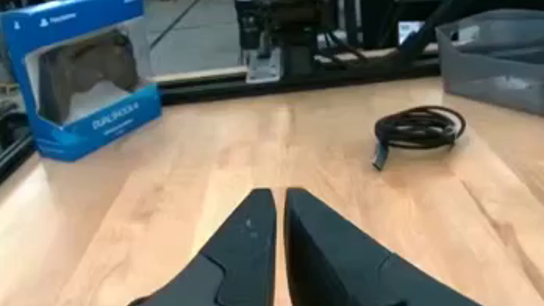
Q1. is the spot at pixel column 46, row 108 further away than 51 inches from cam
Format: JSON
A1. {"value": false}

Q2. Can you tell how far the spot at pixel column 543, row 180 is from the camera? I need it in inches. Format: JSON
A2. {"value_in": 17.8}

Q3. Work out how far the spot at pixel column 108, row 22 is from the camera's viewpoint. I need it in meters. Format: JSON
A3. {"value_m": 0.615}

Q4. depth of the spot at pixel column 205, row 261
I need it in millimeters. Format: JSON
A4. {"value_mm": 73}

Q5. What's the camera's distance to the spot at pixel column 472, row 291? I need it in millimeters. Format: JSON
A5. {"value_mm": 337}

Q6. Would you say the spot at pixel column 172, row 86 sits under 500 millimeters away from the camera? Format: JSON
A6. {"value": false}

